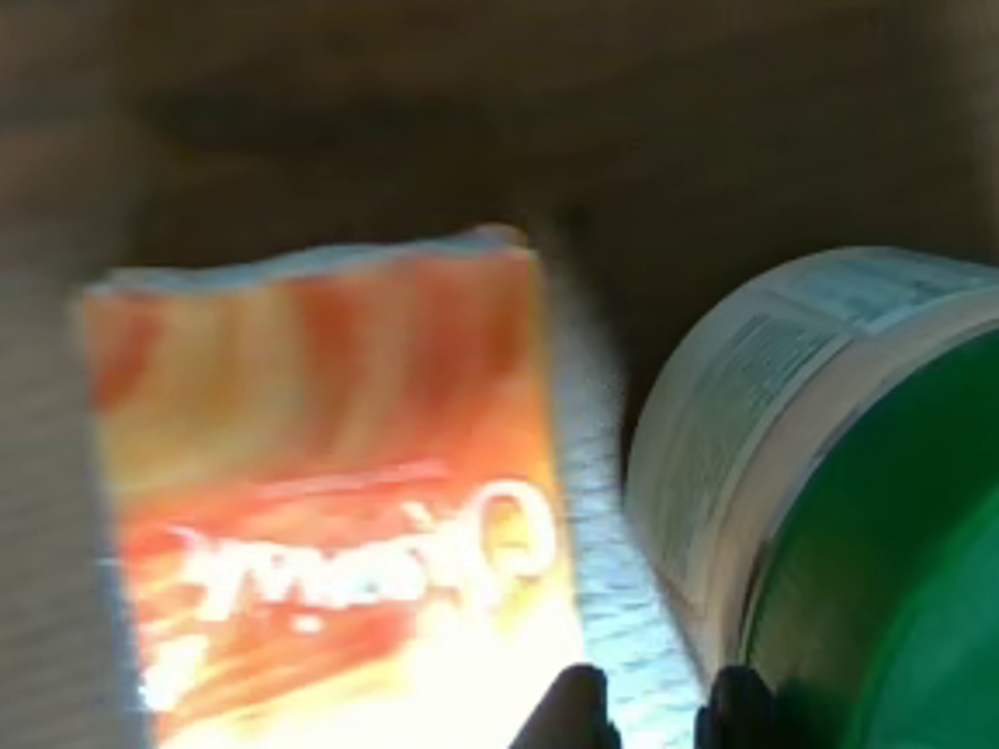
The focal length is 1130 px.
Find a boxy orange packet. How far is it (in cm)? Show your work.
Location: (317, 379)
Edges: (124, 591), (559, 522)
Size in the image = √((559 - 124)² + (591 - 522)²) = 440 px
Actual size ≈ 4.8 cm
Distance = focal length × actual size / size in the image = 1130 × 4.8 / 440 = 12.3 cm
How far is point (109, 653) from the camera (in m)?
0.151
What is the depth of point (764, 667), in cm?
9.5
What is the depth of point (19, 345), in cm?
14.3
